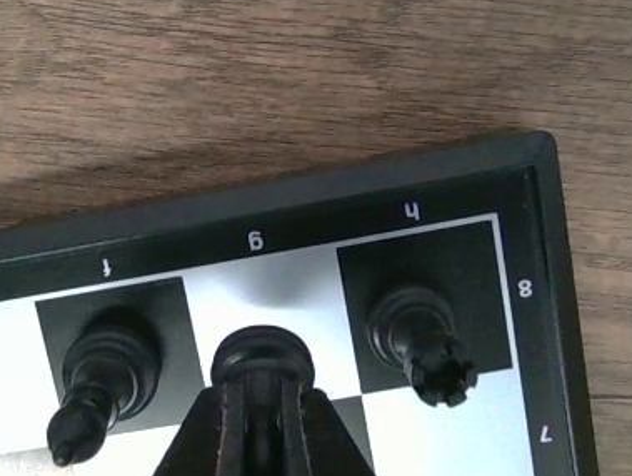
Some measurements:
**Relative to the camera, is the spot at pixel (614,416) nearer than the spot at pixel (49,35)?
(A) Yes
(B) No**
B

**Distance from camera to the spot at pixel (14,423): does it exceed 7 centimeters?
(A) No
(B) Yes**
B

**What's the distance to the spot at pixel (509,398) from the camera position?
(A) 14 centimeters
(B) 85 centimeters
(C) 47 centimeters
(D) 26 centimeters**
A

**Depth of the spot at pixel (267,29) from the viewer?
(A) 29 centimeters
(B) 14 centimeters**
B

